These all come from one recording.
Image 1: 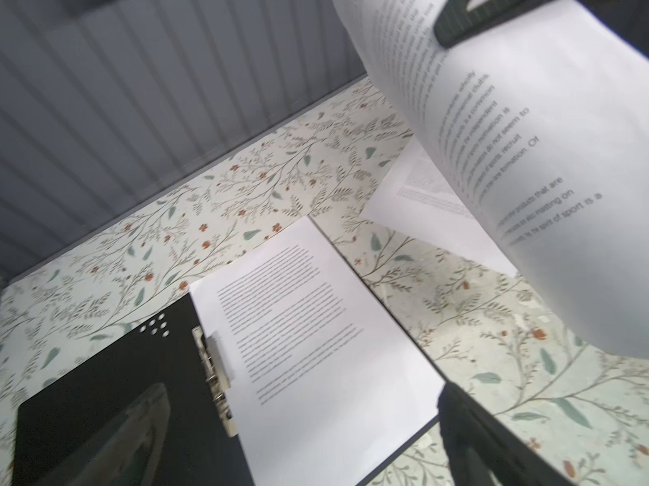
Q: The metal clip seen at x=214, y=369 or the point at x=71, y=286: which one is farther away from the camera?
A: point at x=71, y=286
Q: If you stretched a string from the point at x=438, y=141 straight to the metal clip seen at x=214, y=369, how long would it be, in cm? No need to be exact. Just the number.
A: 31
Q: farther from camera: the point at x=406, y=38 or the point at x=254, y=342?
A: point at x=254, y=342
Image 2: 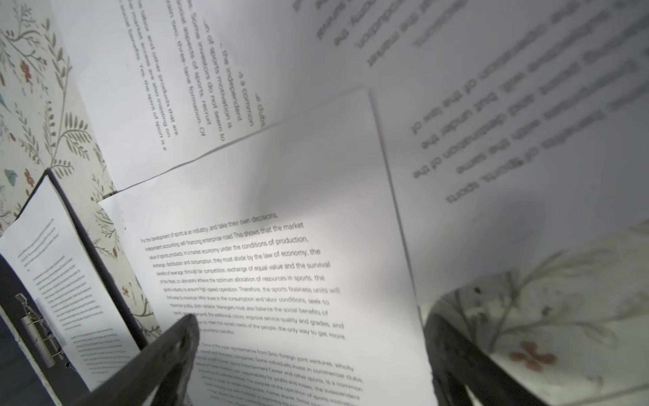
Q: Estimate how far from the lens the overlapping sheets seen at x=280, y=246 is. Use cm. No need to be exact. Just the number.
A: 11
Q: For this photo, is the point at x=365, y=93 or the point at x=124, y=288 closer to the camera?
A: point at x=365, y=93
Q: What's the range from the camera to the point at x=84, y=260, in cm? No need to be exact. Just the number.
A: 21
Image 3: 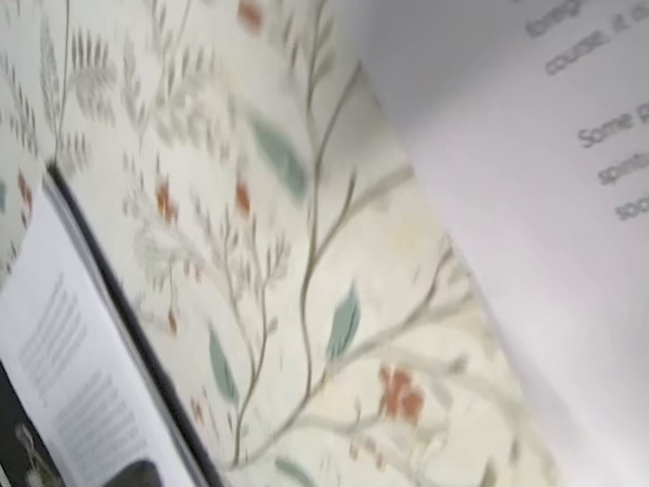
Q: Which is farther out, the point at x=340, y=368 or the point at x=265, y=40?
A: point at x=340, y=368
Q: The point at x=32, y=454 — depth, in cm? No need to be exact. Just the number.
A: 44
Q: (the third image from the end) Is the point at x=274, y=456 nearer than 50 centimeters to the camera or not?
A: yep
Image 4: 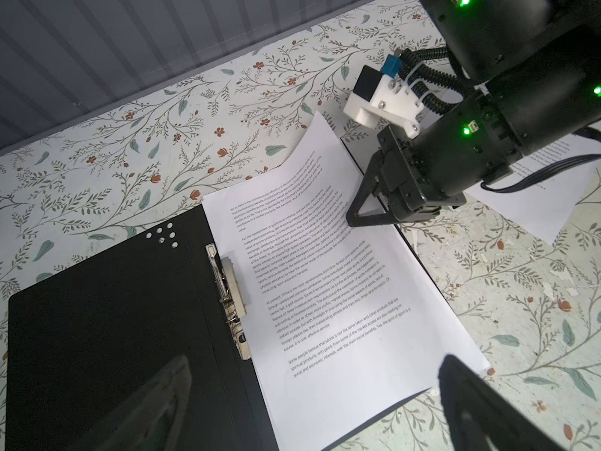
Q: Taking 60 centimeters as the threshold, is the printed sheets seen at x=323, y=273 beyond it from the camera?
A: nope
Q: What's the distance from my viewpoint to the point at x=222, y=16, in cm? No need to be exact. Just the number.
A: 46
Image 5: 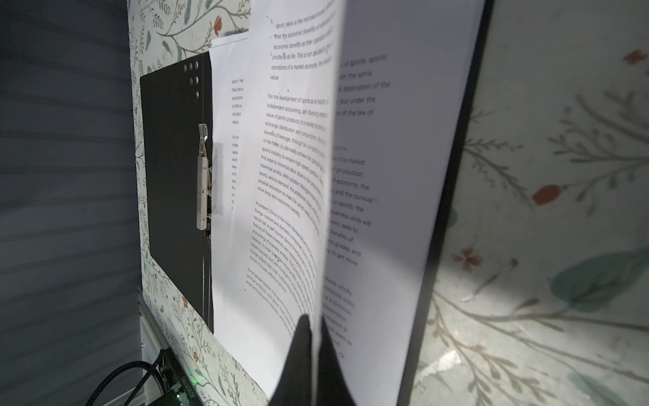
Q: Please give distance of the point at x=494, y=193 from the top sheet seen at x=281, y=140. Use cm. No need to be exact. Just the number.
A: 13
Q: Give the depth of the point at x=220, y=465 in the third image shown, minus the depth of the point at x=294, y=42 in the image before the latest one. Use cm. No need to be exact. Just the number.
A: -22
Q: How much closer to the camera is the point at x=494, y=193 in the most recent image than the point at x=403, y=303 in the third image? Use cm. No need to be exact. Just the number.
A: 3
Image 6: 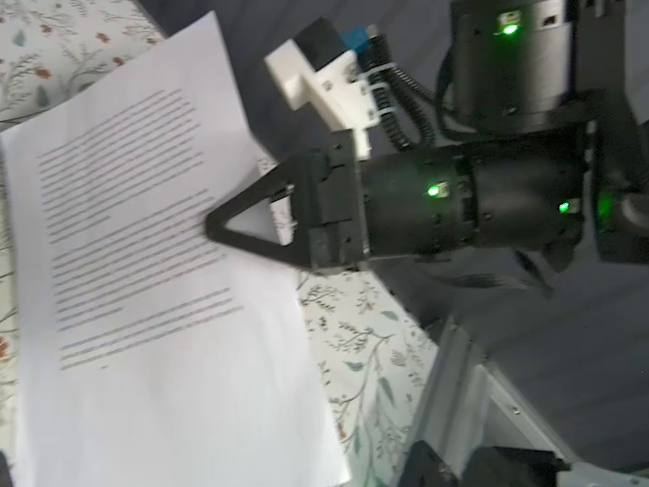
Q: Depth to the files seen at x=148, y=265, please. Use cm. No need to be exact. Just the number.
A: 29
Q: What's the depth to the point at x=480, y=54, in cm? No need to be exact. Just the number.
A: 23
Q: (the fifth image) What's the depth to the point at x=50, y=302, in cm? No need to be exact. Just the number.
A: 46
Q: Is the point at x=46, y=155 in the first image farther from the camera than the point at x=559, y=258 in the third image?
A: yep
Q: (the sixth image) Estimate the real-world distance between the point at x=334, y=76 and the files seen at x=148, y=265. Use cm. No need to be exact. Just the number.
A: 17
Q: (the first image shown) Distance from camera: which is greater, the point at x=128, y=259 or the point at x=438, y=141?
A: point at x=128, y=259
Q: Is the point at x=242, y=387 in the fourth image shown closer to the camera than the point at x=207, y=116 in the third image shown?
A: nope
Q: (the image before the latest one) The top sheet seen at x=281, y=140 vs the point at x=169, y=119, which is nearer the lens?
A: top sheet seen at x=281, y=140
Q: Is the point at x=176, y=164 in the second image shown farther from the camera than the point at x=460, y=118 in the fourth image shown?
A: nope
